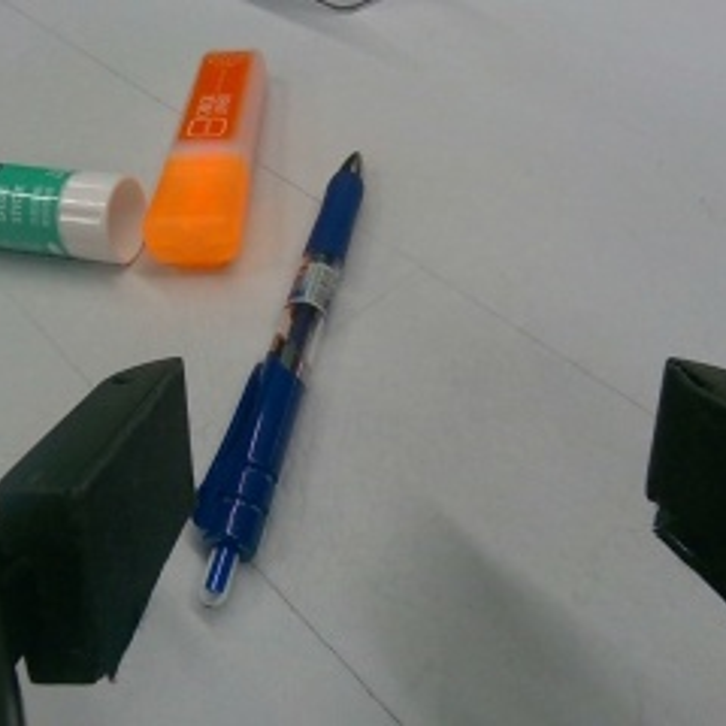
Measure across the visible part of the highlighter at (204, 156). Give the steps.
True size ≈ 2.6 cm
Opposite edges: (169, 151), (253, 165)
Size in pixels = sqrt((253 - 169)^2 + (165 - 151)^2) = 85 px
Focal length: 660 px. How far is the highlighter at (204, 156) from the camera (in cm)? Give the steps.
Depth = focal length * true size / size in pixels = 660 * 2.6 / 85 = 20.2 cm
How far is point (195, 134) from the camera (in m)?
0.208
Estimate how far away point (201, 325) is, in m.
0.181
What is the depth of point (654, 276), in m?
0.190
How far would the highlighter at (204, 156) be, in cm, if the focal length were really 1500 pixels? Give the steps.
Depth = focal length * true size / size in pixels = 1500 * 2.6 / 85 = 45.9 cm
